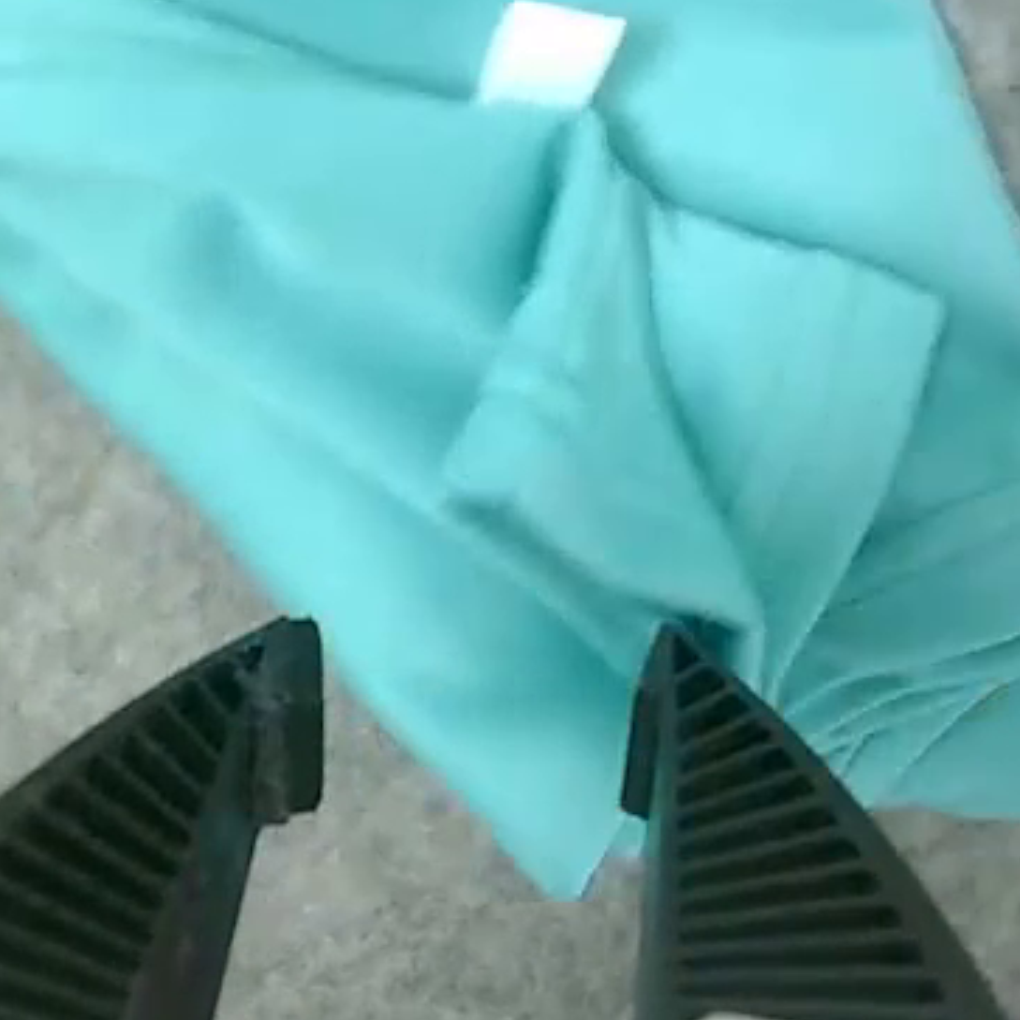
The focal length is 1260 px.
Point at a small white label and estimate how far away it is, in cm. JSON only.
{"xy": [552, 49], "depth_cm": 16.4}
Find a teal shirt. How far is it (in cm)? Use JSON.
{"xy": [465, 285], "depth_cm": 14.9}
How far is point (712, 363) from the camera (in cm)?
16.4
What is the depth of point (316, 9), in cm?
15.5
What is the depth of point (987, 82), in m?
0.188
